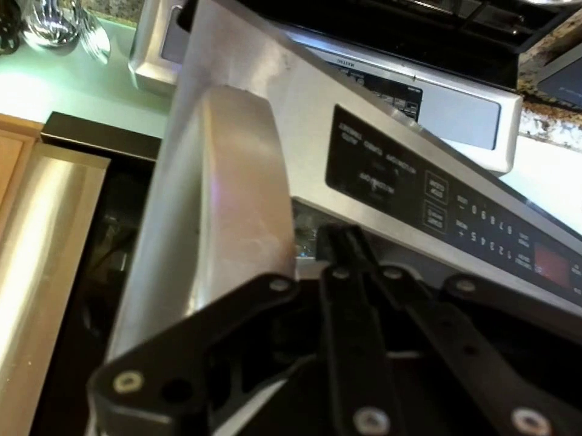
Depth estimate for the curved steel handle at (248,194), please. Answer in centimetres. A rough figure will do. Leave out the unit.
17

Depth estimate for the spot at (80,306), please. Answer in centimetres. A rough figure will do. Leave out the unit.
40

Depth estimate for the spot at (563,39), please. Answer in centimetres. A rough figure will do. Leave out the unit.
92

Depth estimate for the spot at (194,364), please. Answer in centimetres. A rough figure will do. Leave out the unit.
9

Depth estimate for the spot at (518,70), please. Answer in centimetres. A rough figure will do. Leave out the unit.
101

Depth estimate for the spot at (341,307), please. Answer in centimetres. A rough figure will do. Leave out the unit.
10

